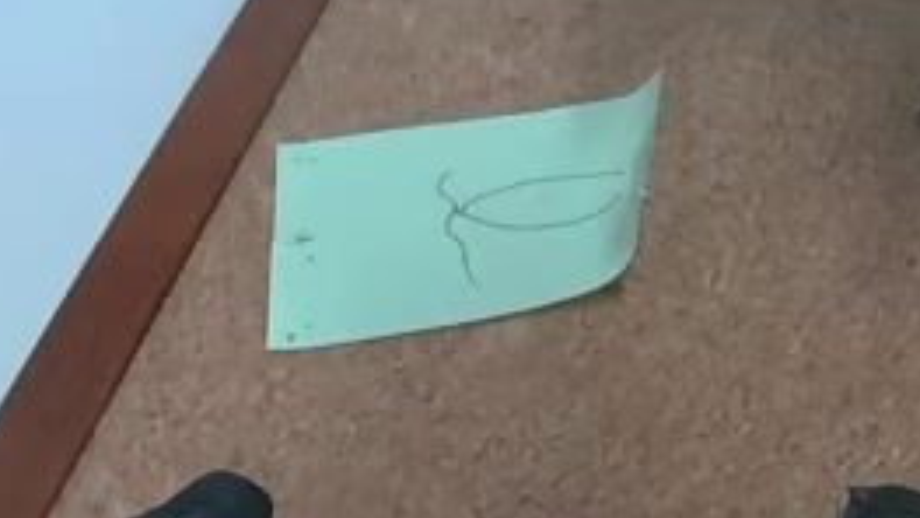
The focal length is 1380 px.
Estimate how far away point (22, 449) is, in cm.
21.8
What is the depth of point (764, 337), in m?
0.21
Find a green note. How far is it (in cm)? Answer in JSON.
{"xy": [473, 218], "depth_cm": 23.6}
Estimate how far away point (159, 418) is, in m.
0.22
